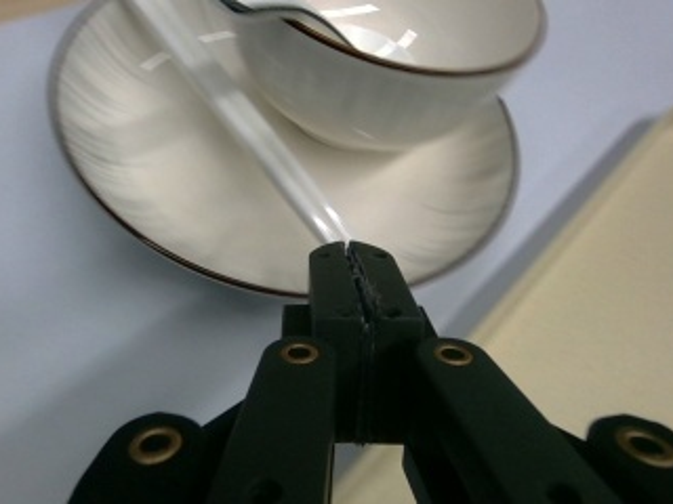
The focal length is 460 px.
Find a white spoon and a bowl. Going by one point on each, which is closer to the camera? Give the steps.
White spoon: at (234, 110), depth: about 18.9 cm
Bowl: at (379, 95), depth: about 13.8 cm
Compare the depths: 13.8 < 18.9
Answer: bowl
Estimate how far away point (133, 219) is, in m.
0.149
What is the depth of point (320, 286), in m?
0.089
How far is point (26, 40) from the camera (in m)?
0.208
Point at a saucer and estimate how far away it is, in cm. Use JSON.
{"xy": [162, 166], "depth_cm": 17.7}
